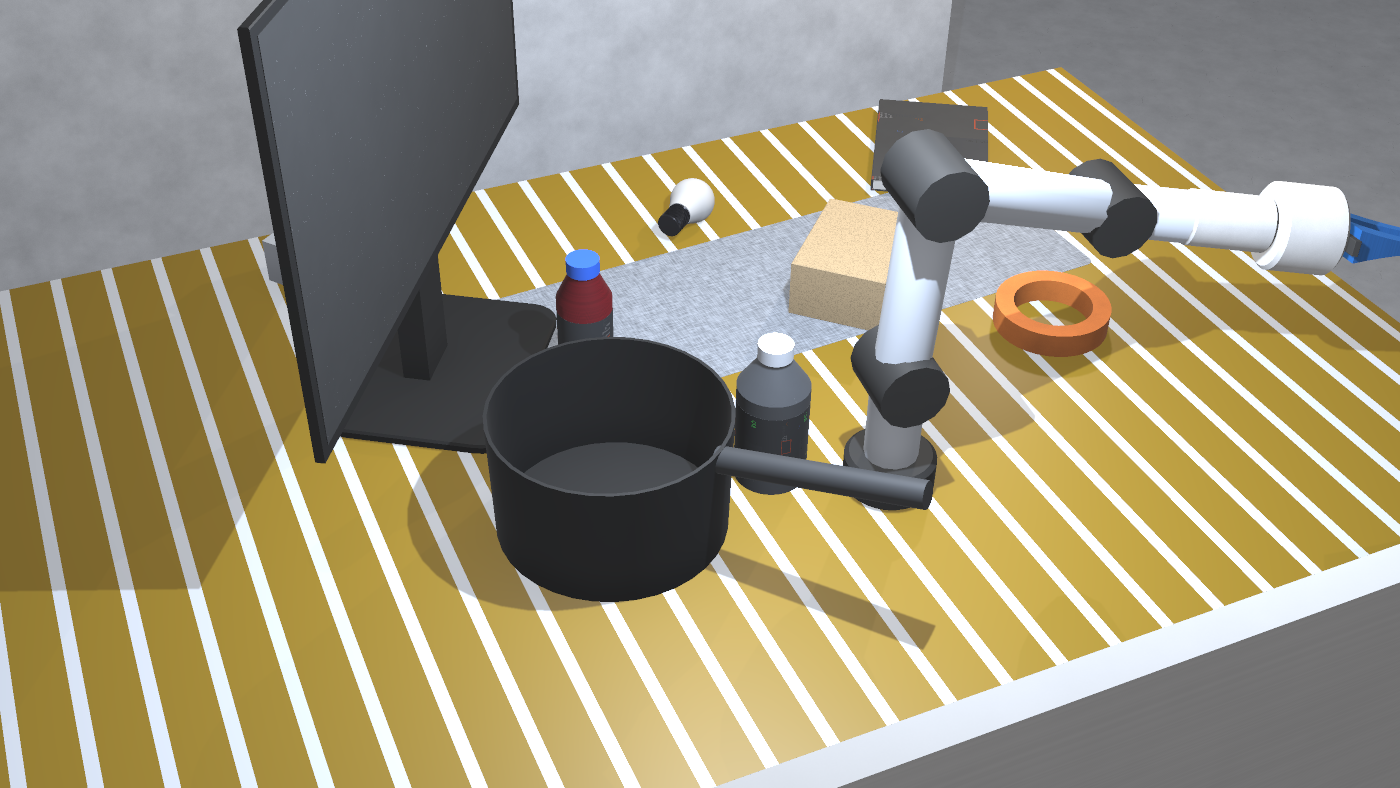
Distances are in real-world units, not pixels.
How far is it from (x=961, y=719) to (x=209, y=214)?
1.491m

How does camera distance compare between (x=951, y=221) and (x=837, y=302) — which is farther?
(x=837, y=302)

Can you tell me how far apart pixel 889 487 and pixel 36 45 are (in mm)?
1121

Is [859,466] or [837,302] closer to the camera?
[859,466]

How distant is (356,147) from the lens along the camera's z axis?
118.8cm

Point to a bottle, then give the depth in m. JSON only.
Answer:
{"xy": [773, 407], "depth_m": 1.314}

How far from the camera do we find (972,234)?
1.697 meters

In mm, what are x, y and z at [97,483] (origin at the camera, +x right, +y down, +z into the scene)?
(-514, 76, 1374)

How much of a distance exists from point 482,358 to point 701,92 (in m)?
0.762

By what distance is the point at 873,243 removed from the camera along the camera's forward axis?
1573 mm

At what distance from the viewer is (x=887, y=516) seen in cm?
135.4

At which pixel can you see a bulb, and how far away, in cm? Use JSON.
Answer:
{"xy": [687, 206], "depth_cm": 166.9}

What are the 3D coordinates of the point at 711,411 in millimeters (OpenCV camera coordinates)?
(10, 15, 1340)

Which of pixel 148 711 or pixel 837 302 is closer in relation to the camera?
pixel 148 711

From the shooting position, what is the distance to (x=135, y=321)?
1.558m

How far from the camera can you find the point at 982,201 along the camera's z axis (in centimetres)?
118.8

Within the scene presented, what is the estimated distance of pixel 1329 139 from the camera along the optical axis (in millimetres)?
3195

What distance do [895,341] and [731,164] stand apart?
23.16 inches

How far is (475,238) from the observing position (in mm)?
1680
